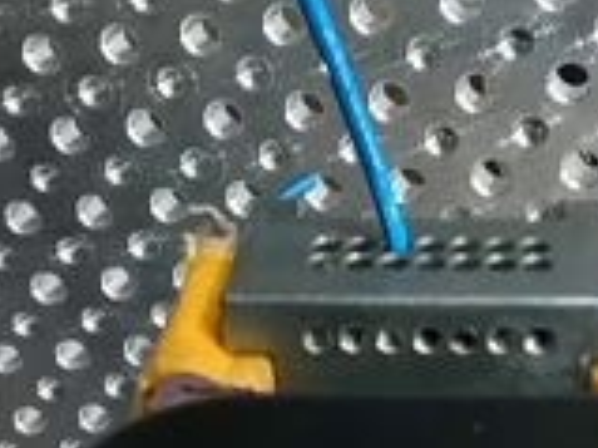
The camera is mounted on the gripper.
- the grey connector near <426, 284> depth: 11.7 cm.
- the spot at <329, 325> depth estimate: 11.8 cm.
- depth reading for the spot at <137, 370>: 30.4 cm.
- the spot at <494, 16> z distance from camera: 23.2 cm.
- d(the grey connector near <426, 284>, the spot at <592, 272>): 1.8 cm.
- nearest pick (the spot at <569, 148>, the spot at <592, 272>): The spot at <592, 272>.
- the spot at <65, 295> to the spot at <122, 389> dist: 3.1 cm.
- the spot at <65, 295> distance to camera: 30.1 cm.
